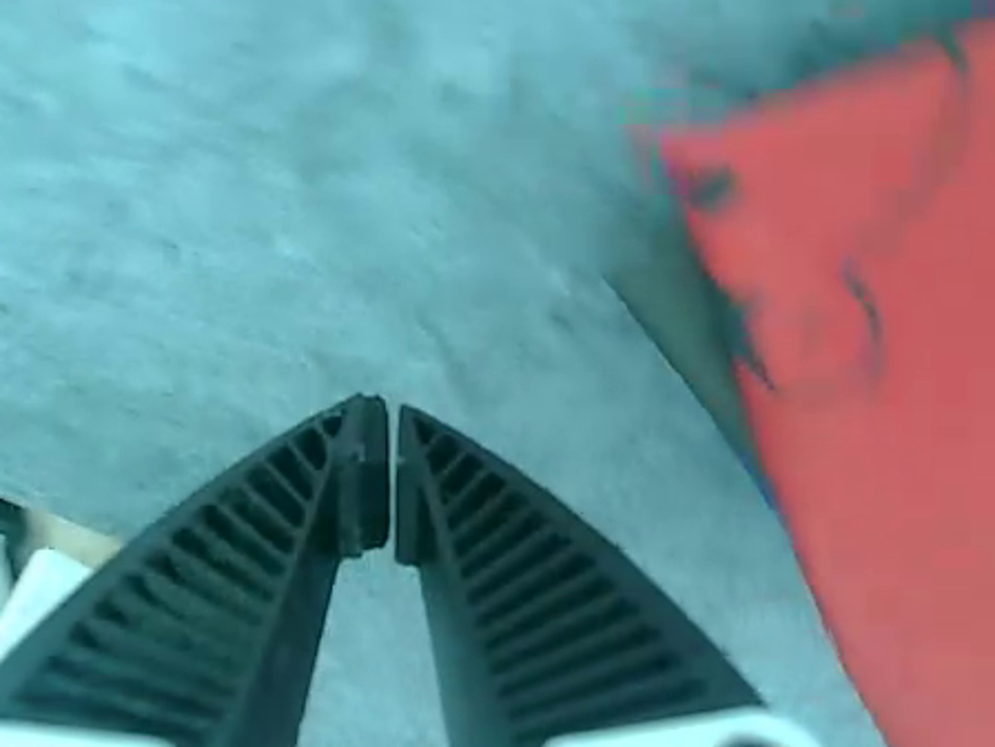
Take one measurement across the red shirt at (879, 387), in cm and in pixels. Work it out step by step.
Physical span ≈ 13.0 cm
Opposite edges: (879, 58), (879, 725)
Apparent span = 725 - 58 = 667 px
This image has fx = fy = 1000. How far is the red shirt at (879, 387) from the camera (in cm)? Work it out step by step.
Distance = focal length × physical span / apparent span = 1000 × 13.0 / 667 = 19.5 cm
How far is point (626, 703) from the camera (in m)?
0.08
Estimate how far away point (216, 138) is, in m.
0.22
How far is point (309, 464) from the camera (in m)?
0.12
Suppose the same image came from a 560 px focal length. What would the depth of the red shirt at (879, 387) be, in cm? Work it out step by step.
Distance = focal length × physical span / apparent span = 560 × 13.0 / 667 = 10.9 cm
